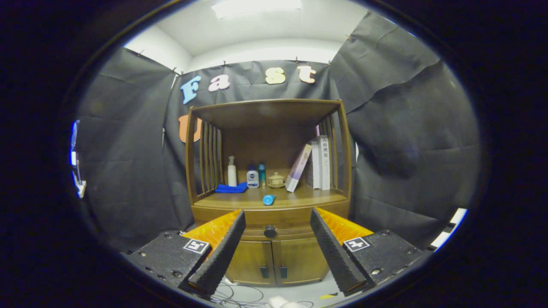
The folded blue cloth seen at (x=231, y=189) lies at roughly 589 millimeters from the camera.
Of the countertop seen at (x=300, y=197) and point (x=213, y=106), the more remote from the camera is the countertop seen at (x=300, y=197).
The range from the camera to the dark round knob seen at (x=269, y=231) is 345 millimeters.
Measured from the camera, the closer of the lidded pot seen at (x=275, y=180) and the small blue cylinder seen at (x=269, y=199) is the small blue cylinder.
